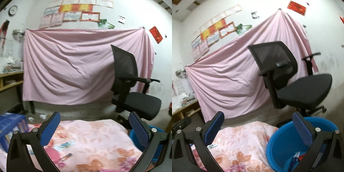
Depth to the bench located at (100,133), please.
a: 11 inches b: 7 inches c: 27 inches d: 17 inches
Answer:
a: 11 inches
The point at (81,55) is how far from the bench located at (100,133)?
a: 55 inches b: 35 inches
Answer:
b: 35 inches
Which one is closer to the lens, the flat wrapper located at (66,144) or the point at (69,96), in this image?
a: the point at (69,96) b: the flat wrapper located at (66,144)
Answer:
b: the flat wrapper located at (66,144)
